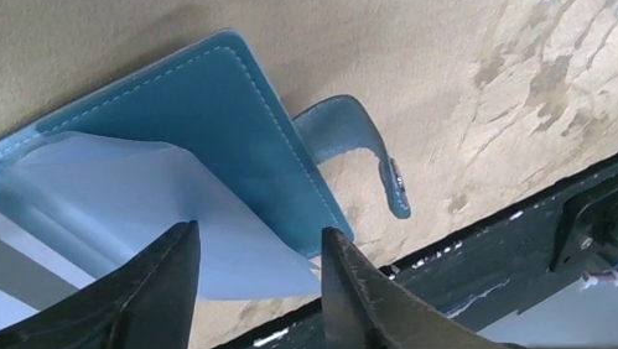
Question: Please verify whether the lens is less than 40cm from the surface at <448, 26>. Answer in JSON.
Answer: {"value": true}

